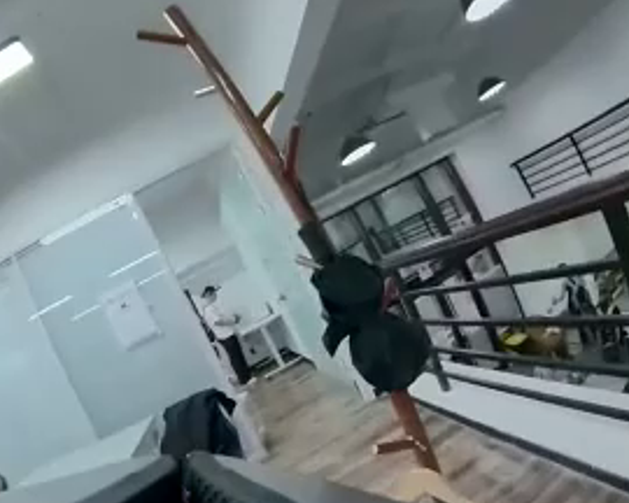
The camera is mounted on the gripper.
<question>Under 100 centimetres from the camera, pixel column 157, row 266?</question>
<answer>No.</answer>
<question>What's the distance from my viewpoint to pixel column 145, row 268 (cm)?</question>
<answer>That's 238.9 centimetres.</answer>
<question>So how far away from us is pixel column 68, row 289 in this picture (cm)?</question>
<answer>Roughly 215.5 centimetres from the viewpoint.</answer>
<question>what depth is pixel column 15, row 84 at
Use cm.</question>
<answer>Roughly 166.5 centimetres.</answer>
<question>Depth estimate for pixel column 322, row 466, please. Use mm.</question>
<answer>Depth: 2107 millimetres.</answer>
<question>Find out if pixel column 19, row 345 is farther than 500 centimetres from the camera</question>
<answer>No.</answer>
